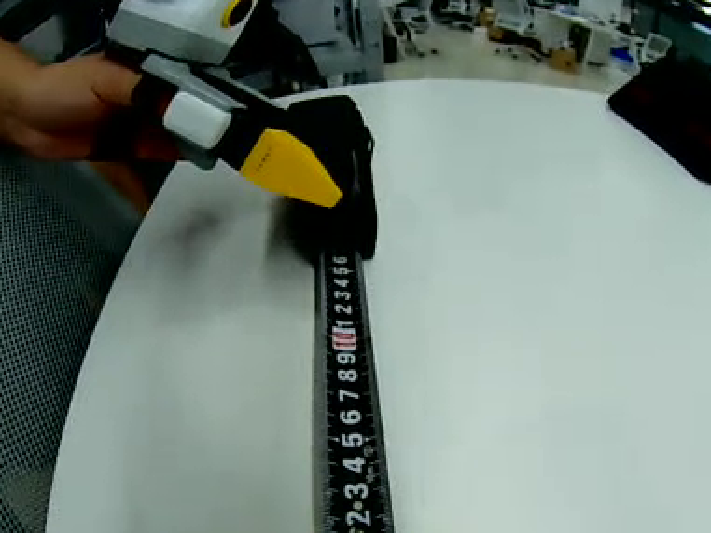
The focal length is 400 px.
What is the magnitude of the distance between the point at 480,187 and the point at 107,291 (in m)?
0.298

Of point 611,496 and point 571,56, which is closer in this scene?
point 611,496

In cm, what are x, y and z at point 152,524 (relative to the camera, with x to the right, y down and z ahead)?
(-8.8, 10.2, 12.3)

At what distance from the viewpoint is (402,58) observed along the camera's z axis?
333.0cm

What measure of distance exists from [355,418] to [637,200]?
0.987 ft

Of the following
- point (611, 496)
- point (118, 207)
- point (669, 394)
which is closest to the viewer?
point (611, 496)

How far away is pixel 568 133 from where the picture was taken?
14.59 inches

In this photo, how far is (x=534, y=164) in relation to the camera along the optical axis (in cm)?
31.1

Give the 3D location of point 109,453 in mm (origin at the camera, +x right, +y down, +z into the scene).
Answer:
(-122, 83, 148)

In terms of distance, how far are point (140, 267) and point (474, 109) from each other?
14.86 inches

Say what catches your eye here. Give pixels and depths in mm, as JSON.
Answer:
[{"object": "black tape measure case", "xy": [331, 146], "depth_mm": 207}]

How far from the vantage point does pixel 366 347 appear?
0.539 ft

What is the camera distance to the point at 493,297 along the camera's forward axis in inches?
7.86

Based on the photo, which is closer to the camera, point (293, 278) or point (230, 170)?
point (293, 278)

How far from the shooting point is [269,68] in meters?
0.915

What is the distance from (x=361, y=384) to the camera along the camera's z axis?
5.63 inches

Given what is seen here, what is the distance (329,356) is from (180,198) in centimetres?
24.4

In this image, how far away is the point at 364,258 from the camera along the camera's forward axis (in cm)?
22.5
